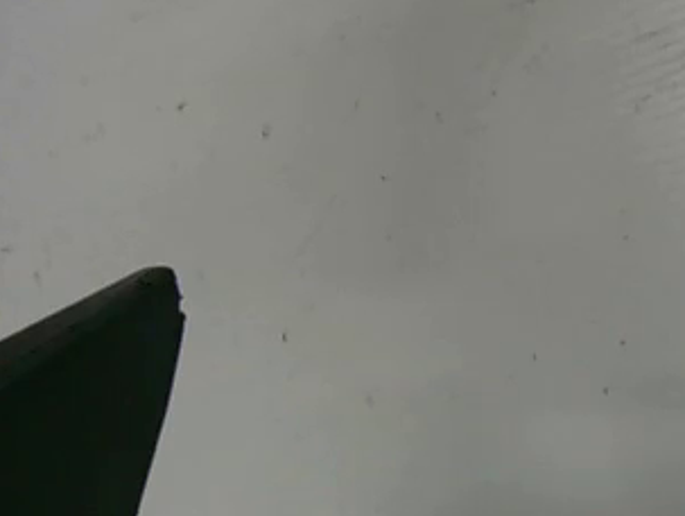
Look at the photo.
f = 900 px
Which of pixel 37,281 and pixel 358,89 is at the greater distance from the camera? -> pixel 37,281
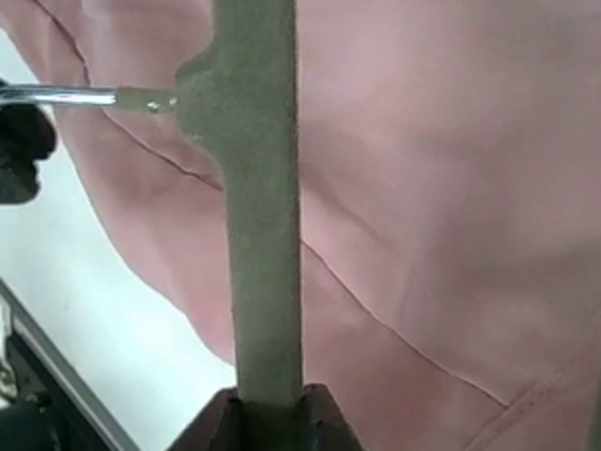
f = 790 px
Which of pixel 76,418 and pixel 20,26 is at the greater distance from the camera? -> pixel 76,418
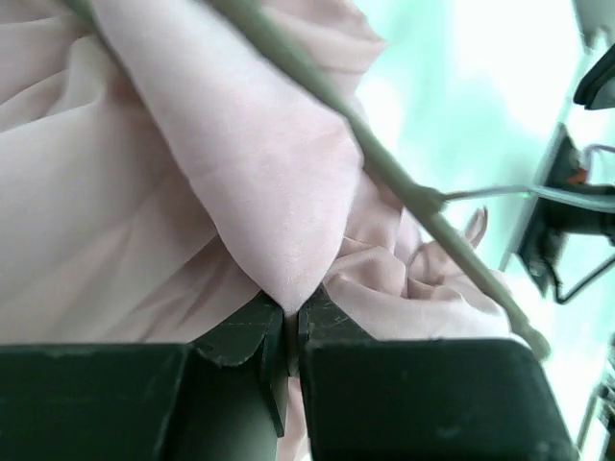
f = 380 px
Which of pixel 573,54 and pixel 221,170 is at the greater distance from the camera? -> pixel 573,54
